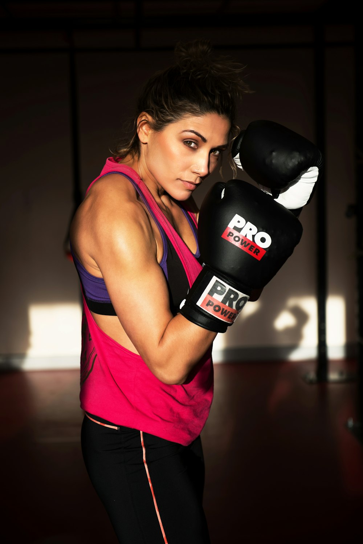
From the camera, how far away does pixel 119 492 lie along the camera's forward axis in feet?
3.74

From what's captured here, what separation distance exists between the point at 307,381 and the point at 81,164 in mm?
2670

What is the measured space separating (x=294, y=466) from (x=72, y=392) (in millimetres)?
1934

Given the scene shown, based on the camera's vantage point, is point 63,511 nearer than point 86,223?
No

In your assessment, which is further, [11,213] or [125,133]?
[11,213]

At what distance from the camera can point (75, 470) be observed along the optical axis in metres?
2.79

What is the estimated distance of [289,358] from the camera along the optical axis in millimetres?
4746

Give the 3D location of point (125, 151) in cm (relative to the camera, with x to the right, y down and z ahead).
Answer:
(-14, -31, 130)

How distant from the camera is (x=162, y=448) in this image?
1154 millimetres

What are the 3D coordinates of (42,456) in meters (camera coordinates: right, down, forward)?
(-0.81, 1.07, 2.95)

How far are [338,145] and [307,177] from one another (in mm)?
3606

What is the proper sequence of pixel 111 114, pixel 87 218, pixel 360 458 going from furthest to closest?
pixel 111 114 > pixel 360 458 > pixel 87 218

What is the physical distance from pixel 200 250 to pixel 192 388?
341 millimetres

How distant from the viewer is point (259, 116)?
452cm

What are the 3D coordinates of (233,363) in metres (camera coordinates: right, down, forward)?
(0.48, 0.84, 4.70)

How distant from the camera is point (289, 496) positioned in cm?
249

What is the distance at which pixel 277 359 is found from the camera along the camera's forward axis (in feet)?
15.5

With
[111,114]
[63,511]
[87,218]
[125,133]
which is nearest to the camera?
[87,218]

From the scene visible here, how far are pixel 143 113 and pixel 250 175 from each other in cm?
30

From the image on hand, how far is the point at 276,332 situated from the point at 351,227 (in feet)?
3.89

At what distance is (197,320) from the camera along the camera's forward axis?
3.34ft

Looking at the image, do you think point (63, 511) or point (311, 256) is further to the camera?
point (311, 256)

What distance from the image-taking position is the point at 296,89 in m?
4.50
